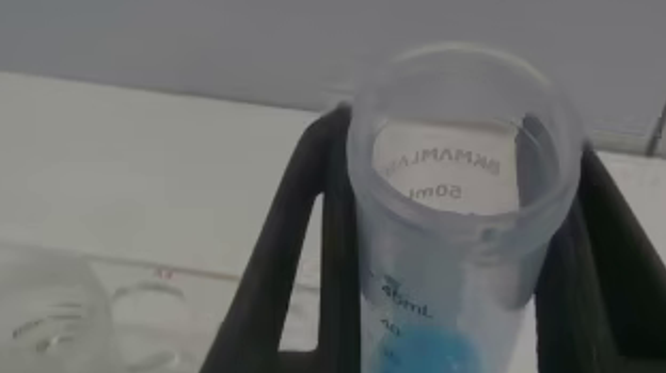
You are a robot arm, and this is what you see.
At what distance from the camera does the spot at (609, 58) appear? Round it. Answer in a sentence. The range from the camera to the spot at (609, 58) is 34 cm.
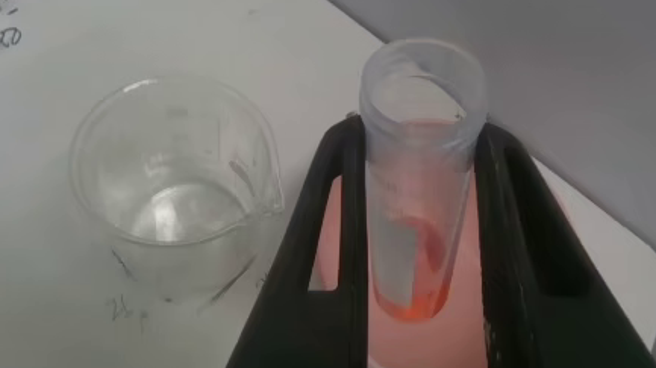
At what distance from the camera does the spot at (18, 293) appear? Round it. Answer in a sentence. The range from the camera to the spot at (18, 293) is 27 cm.
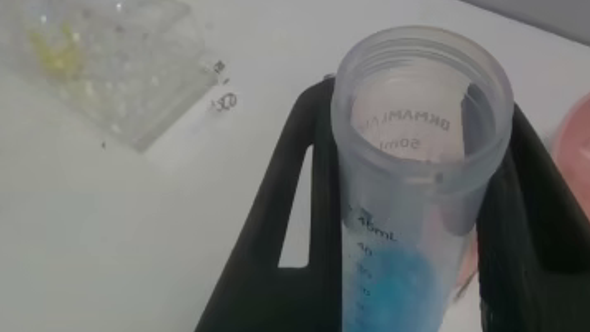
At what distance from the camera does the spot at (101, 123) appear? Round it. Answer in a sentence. The range from the camera to the spot at (101, 123) is 41 cm.
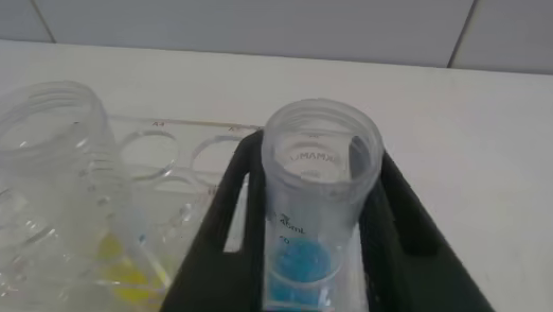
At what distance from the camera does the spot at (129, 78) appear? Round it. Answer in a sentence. The range from the camera to the spot at (129, 78) is 32 cm.
